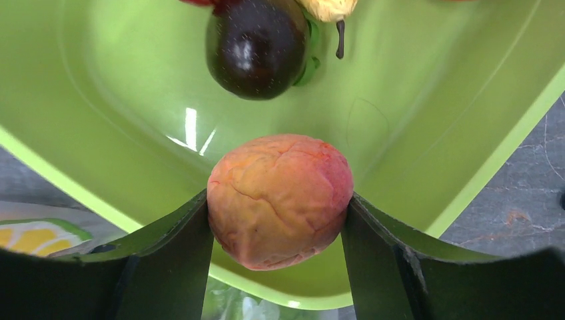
**Let me know the depth of point (453, 27). Answer in centimeters.**
It's 20.1 cm away.

**Where along the depth axis is point (165, 62), counting from the camera? Answer in centimeters.**
It's 20.8 cm away.

**For this image, determine the depth of point (408, 43). Answer in centimeters.**
Its depth is about 20.5 cm.

**Checking: how far is point (450, 41) from my camera right now? Answer in centimeters.**
Its depth is about 20.3 cm.

**how far apart point (450, 41) and point (453, 27)
Answer in centimeters.**
roughly 0.9 cm

**If I'm looking through this camera, how far away is point (37, 199)? Answer in centimeters.**
Looks like 22.8 cm.

**Along the viewing direction, how far away is point (367, 49)? Answer in centimeters.**
Roughly 20.6 cm from the viewpoint.

**Give me the depth of point (328, 95). Answer in centimeters.**
Depth: 21.1 cm.

